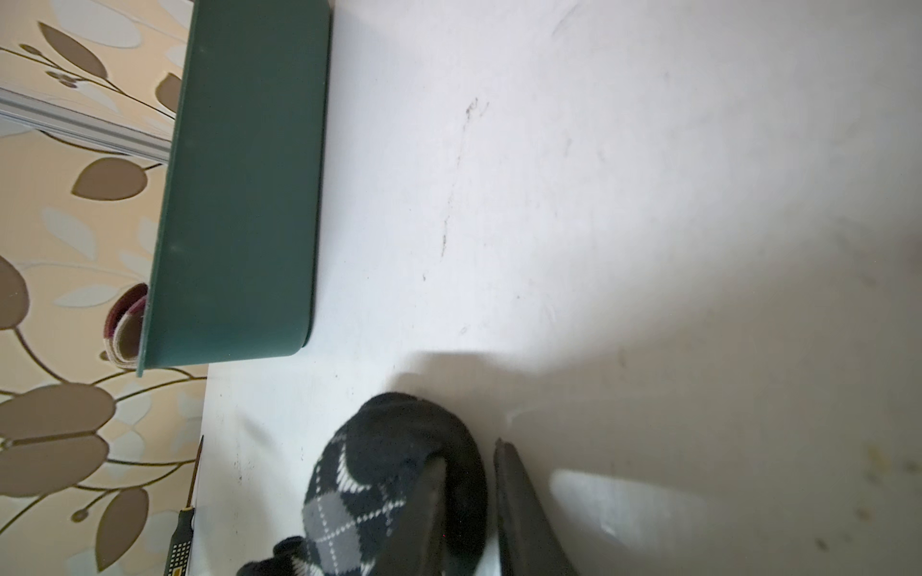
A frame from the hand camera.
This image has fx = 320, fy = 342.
### Sideways move to line up with the green tray at [235, 258], please. In meters, please.
Left 0.141 m.

### The green tray at [235, 258] — how far ahead of the fingertips along the approach axis (meters)?
Around 0.119 m.

### Compute the up-down displacement of the green tray at [235, 258] from the gripper's pointing axis in the gripper's frame. In meters, please.
Up 0.011 m.

